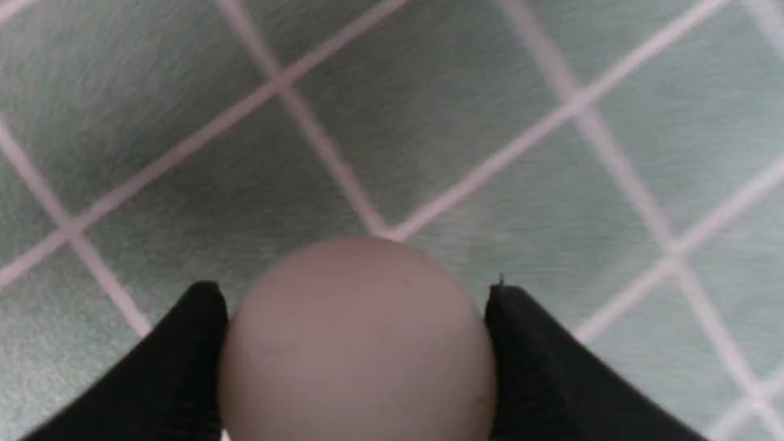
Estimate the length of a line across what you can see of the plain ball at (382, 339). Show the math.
Physical size ≈ 3.6 cm
Edge pixels: (225, 339), (489, 339)
Size in pixels = 489 − 225 = 264 px
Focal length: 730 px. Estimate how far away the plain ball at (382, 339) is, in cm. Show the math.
Distance from the camera = focal length × physical size / size in pixels = 730 × 3.6 / 264 = 10.0 cm
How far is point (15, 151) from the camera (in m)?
0.131
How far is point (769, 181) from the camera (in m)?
0.155
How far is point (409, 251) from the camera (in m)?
0.104
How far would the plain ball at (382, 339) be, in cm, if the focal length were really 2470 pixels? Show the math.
Distance from the camera = focal length × physical size / size in pixels = 2470 × 3.6 / 264 = 33.7 cm
